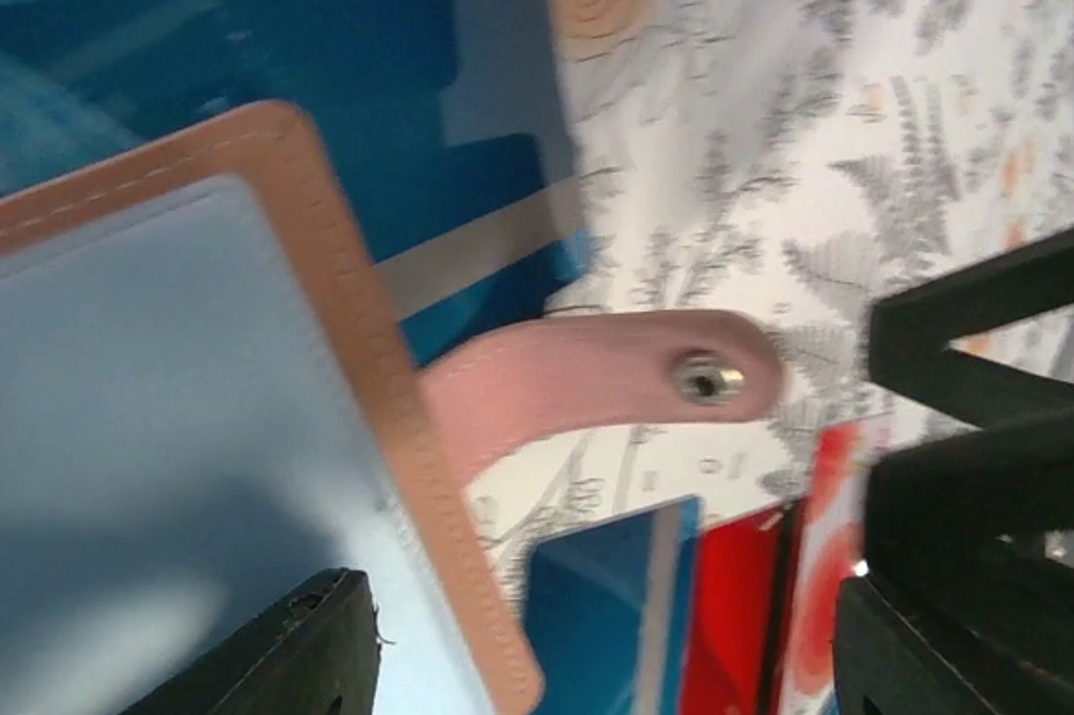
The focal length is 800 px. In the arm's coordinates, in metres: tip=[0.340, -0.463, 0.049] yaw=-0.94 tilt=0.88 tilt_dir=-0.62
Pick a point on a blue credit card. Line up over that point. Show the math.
Blue credit card: at (609, 576)
Spot straight below the gripper: (441, 535)
Gap right in the image ~ 0.043 m
Gap up in the image ~ -0.026 m
Image right, in the arm's axes = (cos(yaw), sin(yaw)) = (cos(-0.94), sin(-0.94)) = (0.590, -0.808)
Image up, in the arm's axes = (-sin(yaw), cos(yaw)) = (0.808, 0.590)
Move = gap right * image right + gap up * image up = 0.043 * (0.590, -0.808) + (-0.026) * (0.808, 0.590) = (0.004, -0.050) m
New position = tip + move = (0.340, -0.463) + (0.004, -0.050) = (0.344, -0.513) m
Length of the move = sqrt(0.004**2 + (-0.050)**2) = 0.050 m
Lined up already (within 0.02 m)? 0.050 >= 0.02, so no
